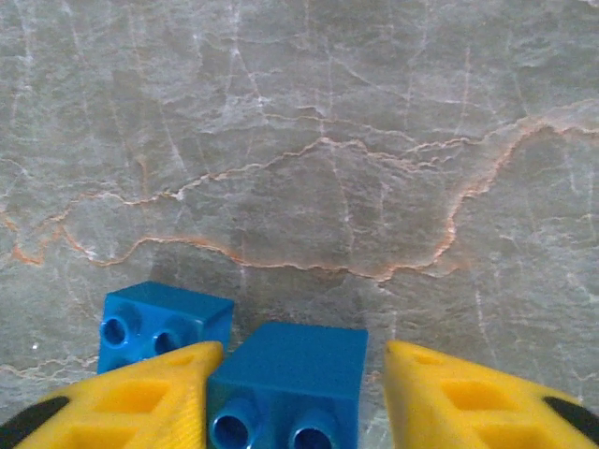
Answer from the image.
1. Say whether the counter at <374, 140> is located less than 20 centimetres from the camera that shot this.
Yep.
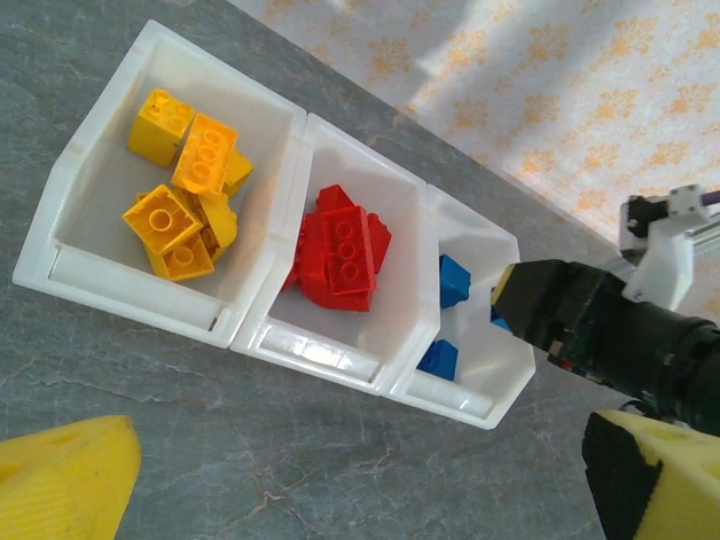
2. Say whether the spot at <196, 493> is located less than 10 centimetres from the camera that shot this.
Nope.
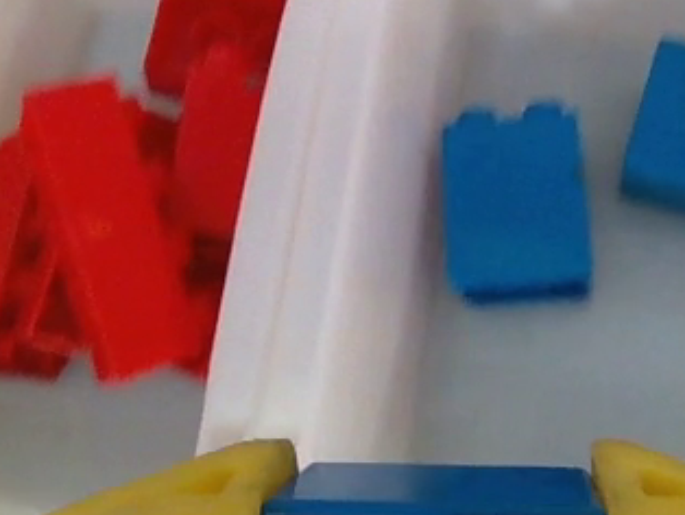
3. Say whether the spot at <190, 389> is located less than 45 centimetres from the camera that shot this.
Yep.
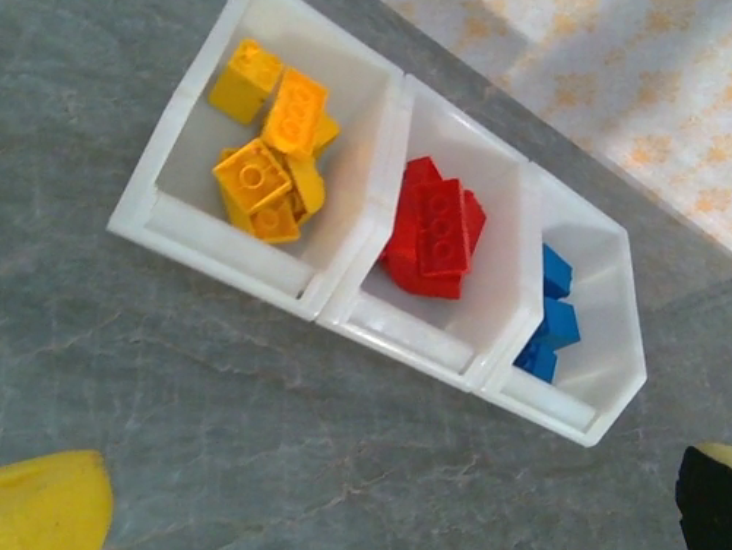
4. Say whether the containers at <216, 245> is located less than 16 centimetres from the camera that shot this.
Nope.
